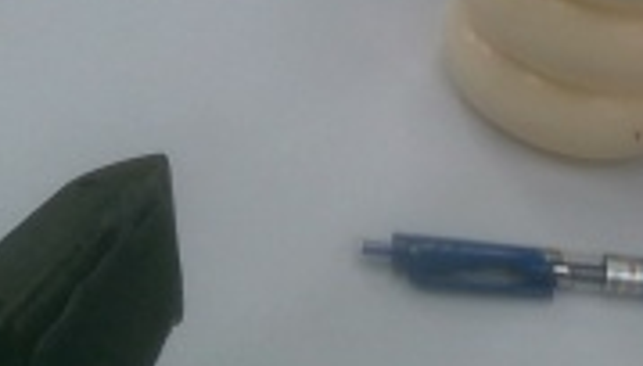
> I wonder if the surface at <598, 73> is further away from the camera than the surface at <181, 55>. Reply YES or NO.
NO
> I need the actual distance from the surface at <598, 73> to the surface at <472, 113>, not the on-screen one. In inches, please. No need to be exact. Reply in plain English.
Around 2 inches.
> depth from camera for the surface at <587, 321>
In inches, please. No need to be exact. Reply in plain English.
That's 9 inches.
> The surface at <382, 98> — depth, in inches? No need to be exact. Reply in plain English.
Somewhere near 11 inches.
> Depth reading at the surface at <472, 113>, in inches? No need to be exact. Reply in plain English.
11 inches.
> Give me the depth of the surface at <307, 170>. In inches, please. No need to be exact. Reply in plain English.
Around 10 inches.
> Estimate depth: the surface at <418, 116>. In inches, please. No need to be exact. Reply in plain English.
11 inches or so.
